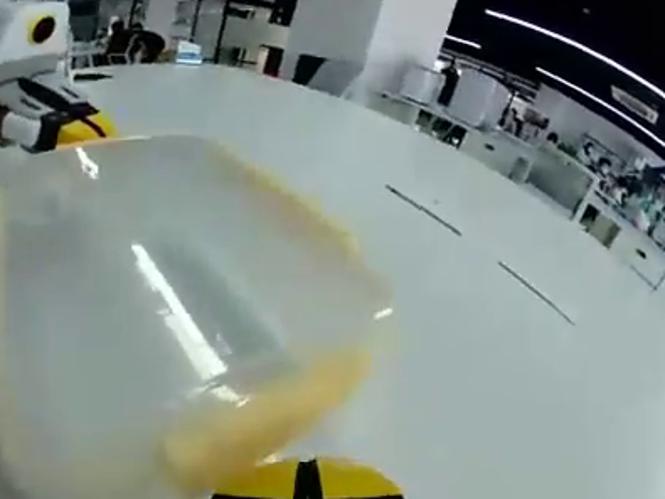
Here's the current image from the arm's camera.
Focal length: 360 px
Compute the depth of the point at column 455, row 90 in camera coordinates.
About 2396 millimetres from the camera.

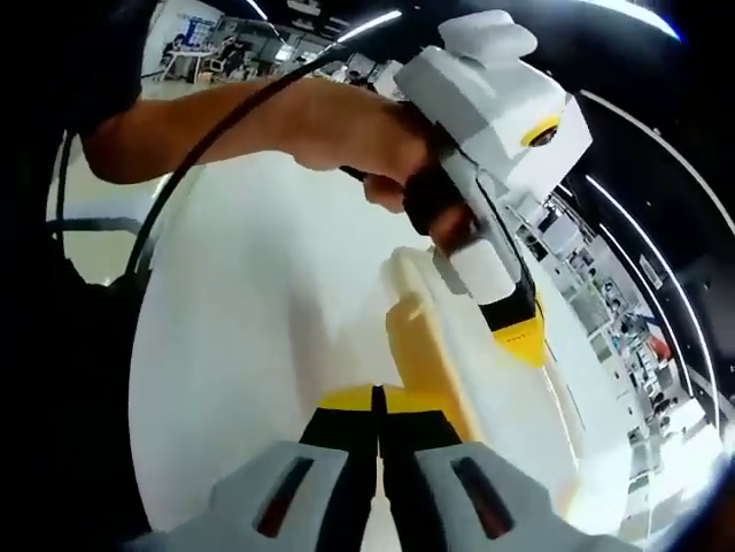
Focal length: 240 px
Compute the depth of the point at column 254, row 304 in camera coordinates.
About 158 millimetres from the camera.

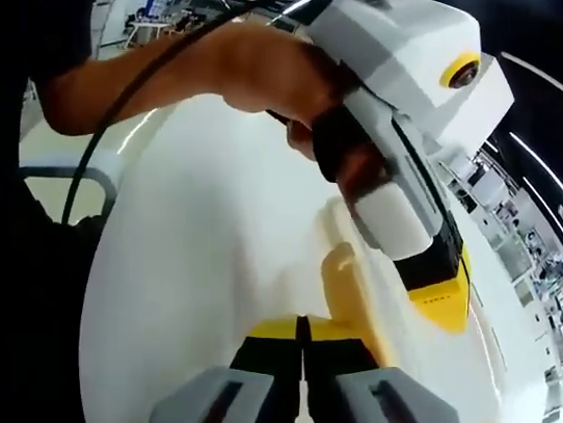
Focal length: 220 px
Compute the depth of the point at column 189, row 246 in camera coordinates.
About 165 millimetres from the camera.

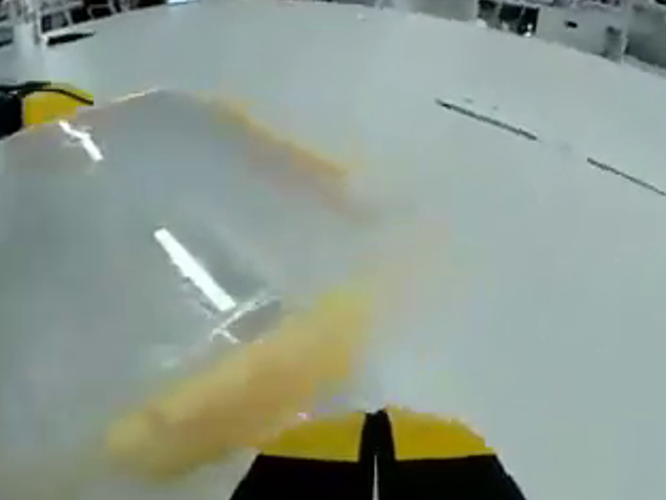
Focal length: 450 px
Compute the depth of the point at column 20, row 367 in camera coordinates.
About 137 millimetres from the camera.

